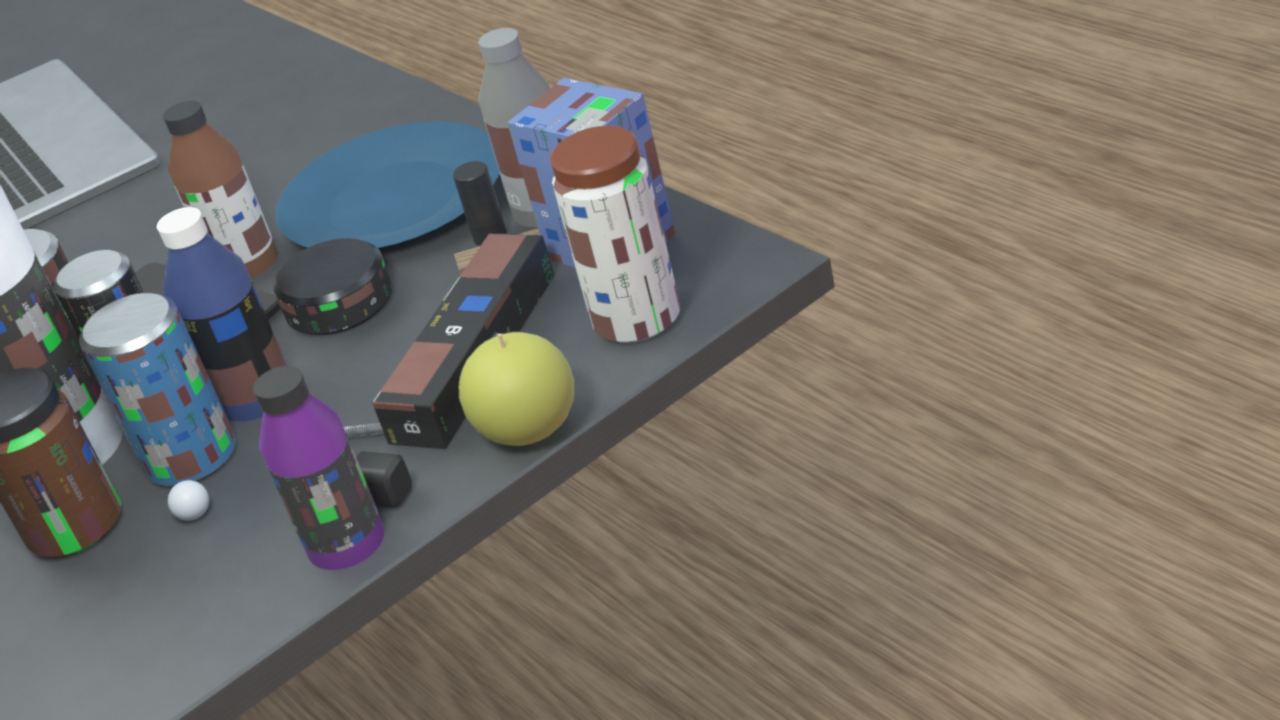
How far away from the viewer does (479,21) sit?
323.8cm

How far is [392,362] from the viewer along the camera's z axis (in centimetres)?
124.1

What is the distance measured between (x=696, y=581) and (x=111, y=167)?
0.792 m

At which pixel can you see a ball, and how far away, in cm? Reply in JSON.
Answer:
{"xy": [188, 500], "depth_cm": 112.7}

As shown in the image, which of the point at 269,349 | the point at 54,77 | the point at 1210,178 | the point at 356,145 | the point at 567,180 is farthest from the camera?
the point at 1210,178

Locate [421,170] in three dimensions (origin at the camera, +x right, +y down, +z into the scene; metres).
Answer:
(-0.184, -0.160, 1.448)

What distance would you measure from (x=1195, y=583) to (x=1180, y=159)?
2.693ft

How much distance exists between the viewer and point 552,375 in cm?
110.0

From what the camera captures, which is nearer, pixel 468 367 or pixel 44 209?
pixel 468 367

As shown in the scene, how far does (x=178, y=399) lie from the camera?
44.72 inches

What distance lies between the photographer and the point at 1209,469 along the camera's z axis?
1.917 metres

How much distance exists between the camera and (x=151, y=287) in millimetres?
1379

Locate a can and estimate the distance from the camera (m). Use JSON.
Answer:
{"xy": [158, 388], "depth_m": 1.124}

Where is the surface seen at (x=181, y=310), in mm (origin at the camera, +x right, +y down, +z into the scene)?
(-312, -34, 1166)

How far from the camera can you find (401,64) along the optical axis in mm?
3161

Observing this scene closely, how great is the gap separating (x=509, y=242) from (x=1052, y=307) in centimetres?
112.9

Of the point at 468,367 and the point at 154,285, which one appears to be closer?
the point at 468,367

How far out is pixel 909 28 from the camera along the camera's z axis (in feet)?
9.413

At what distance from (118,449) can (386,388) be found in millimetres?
221
